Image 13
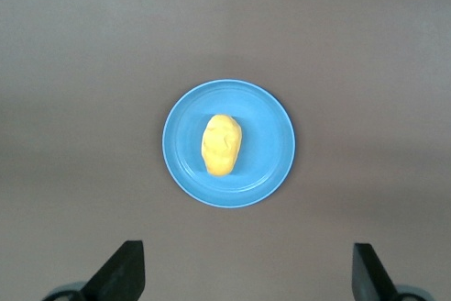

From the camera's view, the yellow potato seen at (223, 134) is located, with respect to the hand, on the left.
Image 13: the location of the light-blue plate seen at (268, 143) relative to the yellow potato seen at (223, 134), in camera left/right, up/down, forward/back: 6.1 centimetres right, 1.6 centimetres down and 5.5 centimetres forward
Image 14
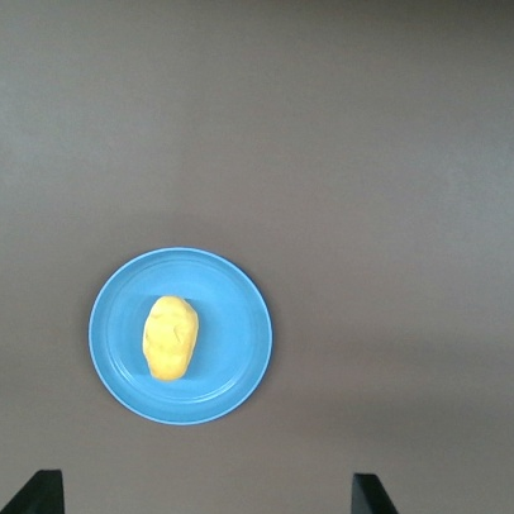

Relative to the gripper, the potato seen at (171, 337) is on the left.
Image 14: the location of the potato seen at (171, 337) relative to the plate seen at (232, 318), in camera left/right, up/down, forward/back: 6.0 centimetres left, 1.8 centimetres down and 5.3 centimetres back
